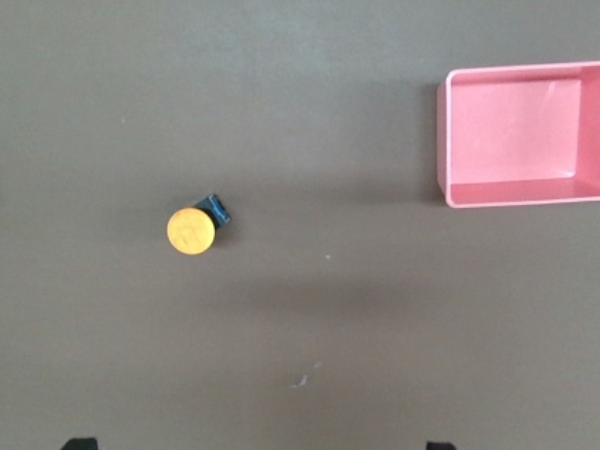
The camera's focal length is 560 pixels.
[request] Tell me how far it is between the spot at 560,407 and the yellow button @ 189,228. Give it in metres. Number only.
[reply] 0.424
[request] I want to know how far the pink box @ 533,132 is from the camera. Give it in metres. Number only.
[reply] 0.508
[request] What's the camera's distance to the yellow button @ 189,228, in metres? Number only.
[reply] 0.455
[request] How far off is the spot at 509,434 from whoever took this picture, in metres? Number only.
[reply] 0.574
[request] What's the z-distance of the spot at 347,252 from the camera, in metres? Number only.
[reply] 0.539
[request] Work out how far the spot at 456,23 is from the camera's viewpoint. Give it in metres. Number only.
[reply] 0.493
